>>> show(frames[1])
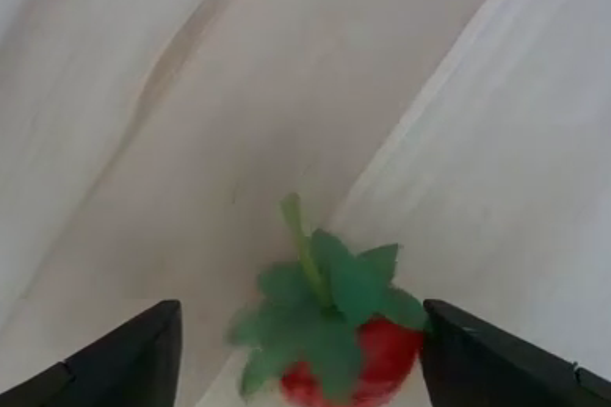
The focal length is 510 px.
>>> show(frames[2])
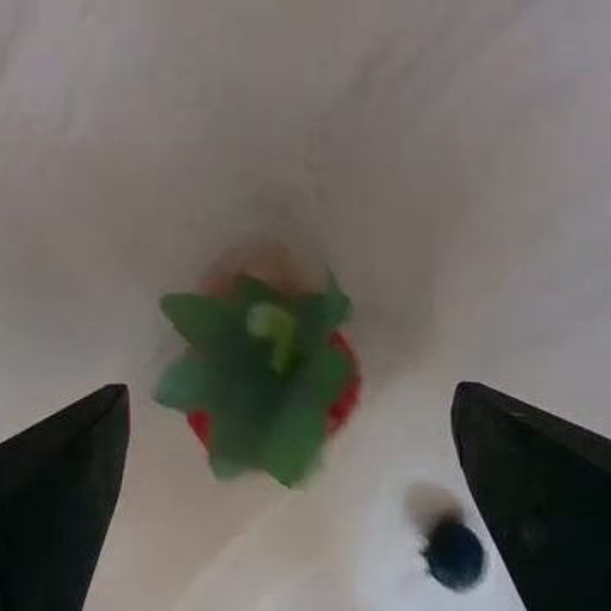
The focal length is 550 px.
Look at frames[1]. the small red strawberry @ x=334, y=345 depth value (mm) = 99
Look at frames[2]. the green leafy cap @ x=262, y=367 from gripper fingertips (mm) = 10
